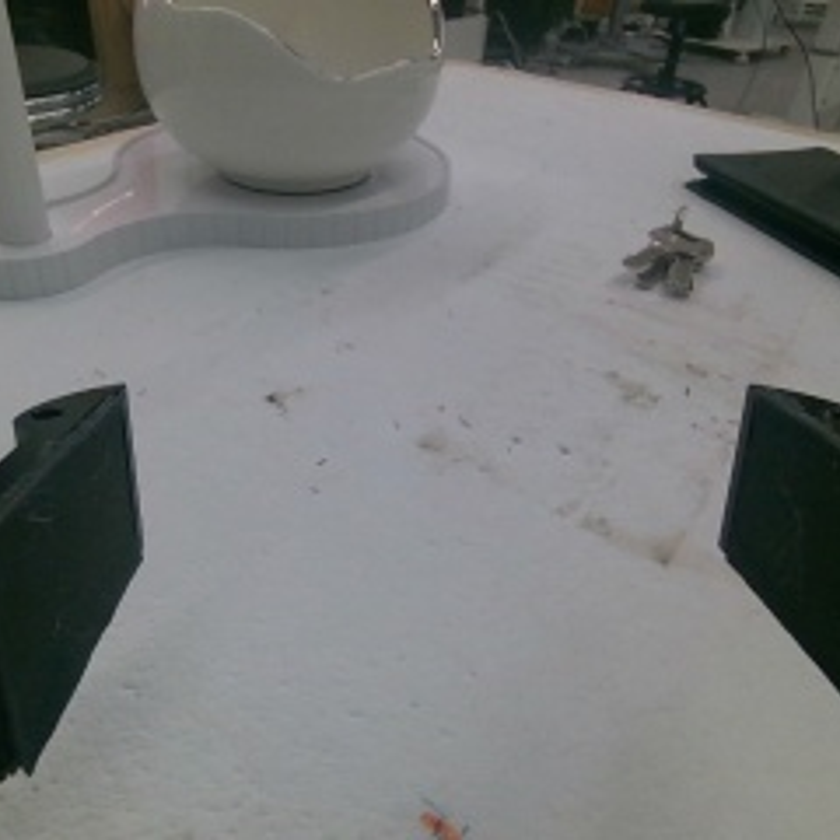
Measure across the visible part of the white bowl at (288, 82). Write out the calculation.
True size ~ 12.0 cm
Edges: (148, 96), (432, 96)
Size in pixels = 432 - 148 = 284 px
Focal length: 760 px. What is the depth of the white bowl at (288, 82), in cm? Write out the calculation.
Distance = focal length * true size / size in pixels = 760 * 12.0 / 284 = 32.1 cm
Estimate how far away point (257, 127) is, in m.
0.308
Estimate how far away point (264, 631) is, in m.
0.164
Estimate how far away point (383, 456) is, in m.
0.216
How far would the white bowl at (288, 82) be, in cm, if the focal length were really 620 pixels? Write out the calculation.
Distance = focal length * true size / size in pixels = 620 * 12.0 / 284 = 26.2 cm
